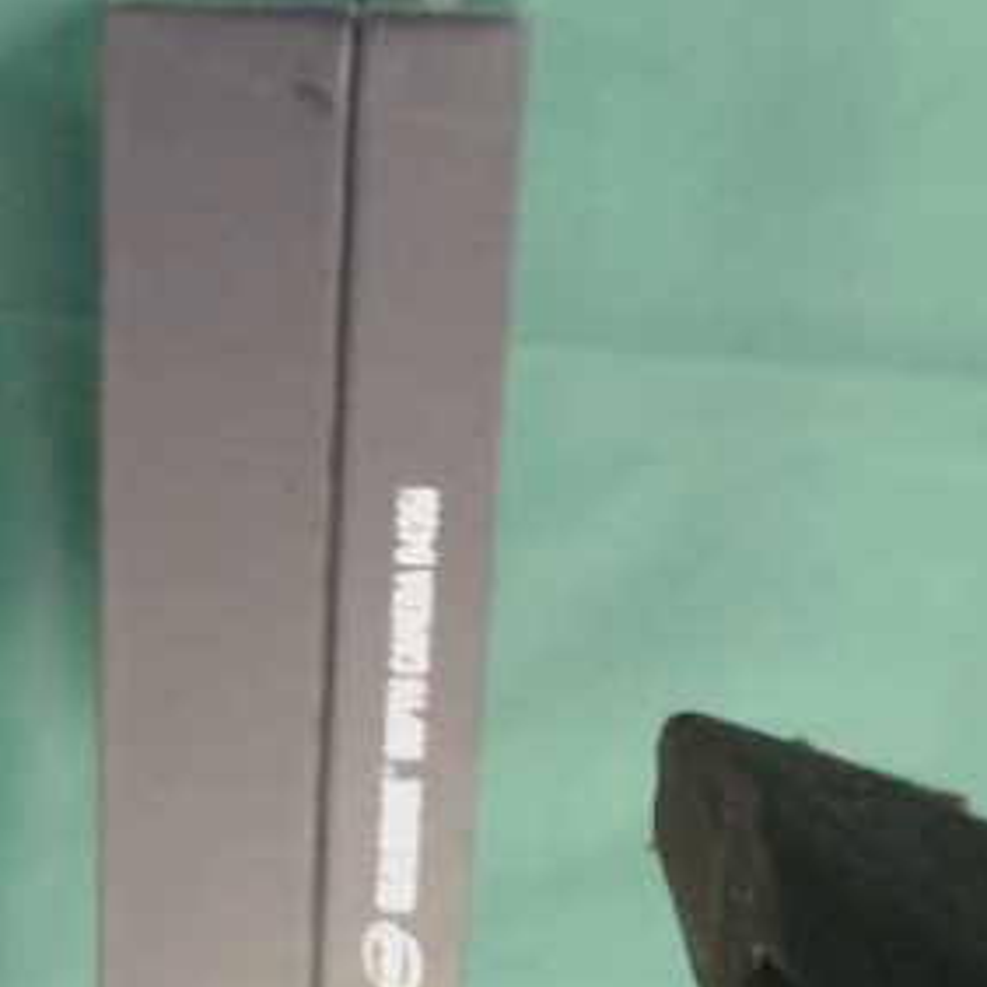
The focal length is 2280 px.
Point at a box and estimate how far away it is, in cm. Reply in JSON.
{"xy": [313, 127], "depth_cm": 27.8}
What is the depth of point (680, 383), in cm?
38.0
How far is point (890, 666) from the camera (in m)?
0.397
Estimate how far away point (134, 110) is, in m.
0.278
